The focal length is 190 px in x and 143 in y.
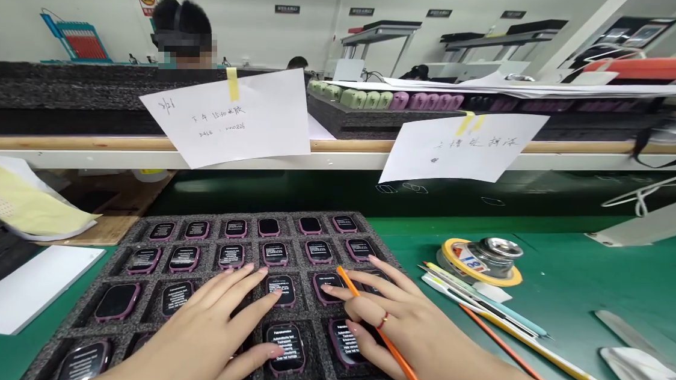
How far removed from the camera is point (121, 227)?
25.5cm

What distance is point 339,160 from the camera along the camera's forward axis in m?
0.249

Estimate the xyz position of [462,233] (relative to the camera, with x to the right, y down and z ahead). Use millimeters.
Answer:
(242, 121, 507)

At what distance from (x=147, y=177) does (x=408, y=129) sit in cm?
53.6

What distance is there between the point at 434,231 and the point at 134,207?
2.112 feet

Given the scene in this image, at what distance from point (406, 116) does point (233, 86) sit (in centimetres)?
17.6

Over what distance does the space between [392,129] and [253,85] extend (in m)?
0.159

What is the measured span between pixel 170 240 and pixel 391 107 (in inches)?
15.56

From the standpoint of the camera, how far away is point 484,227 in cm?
55.1

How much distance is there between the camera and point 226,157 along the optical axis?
192 millimetres

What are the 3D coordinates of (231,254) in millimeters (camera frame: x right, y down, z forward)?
(-160, 134, 262)

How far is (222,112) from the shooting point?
0.527 ft

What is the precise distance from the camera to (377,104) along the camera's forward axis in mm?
243

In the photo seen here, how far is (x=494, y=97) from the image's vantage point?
28.5 cm

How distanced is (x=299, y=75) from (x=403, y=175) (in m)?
0.194

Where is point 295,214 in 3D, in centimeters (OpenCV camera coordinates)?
(-8.4, 6.6, 37.7)

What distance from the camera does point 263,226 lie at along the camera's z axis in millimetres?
377

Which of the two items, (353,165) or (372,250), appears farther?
(372,250)

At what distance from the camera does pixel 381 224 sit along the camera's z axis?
0.478 metres
